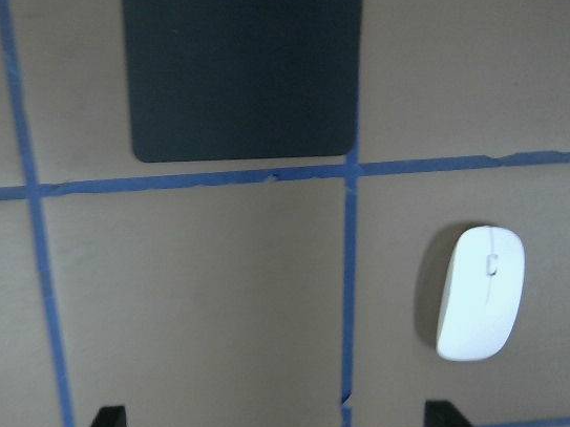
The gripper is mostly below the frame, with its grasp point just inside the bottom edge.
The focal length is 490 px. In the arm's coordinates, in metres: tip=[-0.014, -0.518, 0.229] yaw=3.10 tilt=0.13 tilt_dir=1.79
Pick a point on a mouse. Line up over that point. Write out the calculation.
Mouse: at (487, 267)
Going straight down, the gripper lands at: (242, 251)
Gap right in the picture ~ 0.186 m
Gap up in the picture ~ -0.013 m
Picture right, in the arm's axes = (cos(yaw), sin(yaw)) = (cos(3.10), sin(3.10)) = (-0.999, 0.042)
Picture up, in the arm's axes = (-sin(yaw), cos(yaw)) = (-0.042, -0.999)
Move = gap right * picture right + gap up * picture up = 0.186 * (-0.999, 0.042) + (-0.013) * (-0.042, -0.999) = (-0.185, 0.021) m
Target = tip + move = (-0.014, -0.518) + (-0.185, 0.021) = (-0.199, -0.497) m
Length of the move = sqrt((-0.185)**2 + 0.021**2) = 0.186 m
Lined up before moving (within 0.02 m)? 0.186 >= 0.02, so no
